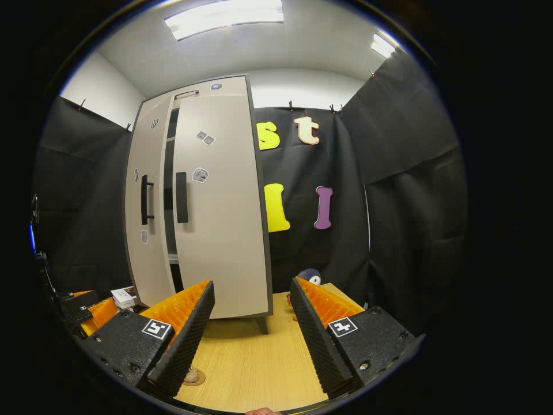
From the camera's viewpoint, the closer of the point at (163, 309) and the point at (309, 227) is the point at (163, 309).
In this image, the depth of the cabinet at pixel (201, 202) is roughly 14.0 in.
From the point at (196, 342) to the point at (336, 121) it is 57.9 in.
